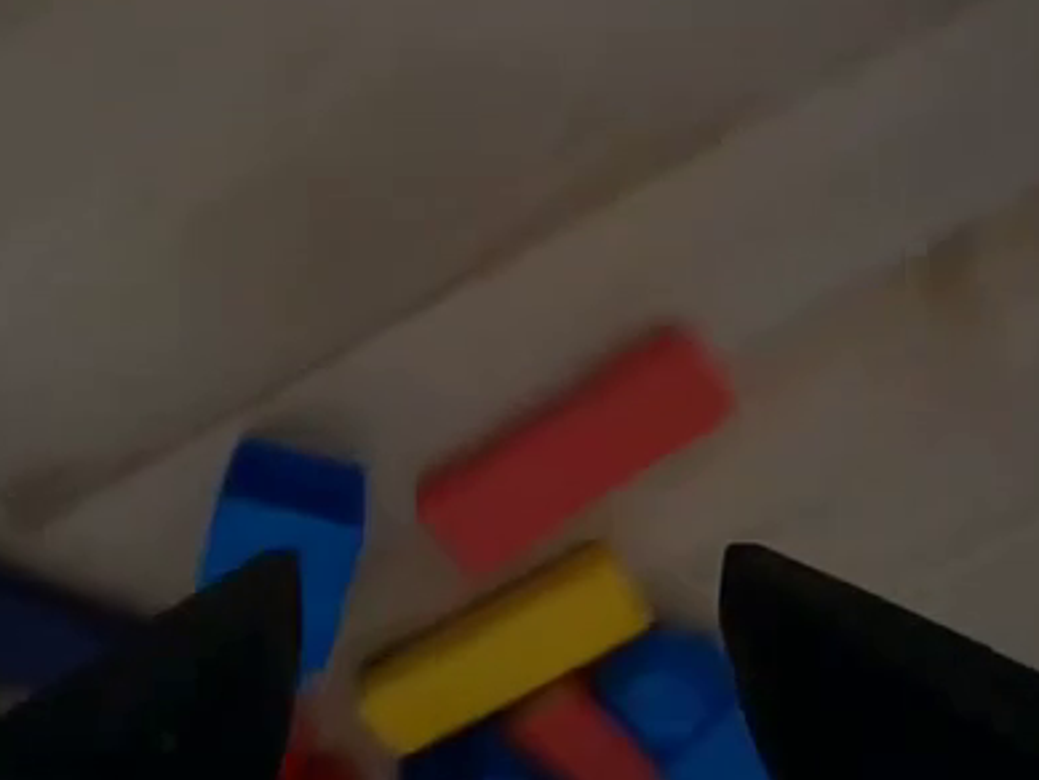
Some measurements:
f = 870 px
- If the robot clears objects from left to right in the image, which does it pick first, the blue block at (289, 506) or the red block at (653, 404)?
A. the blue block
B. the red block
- A
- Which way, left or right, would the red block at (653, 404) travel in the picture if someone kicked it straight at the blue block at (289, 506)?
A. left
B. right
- A
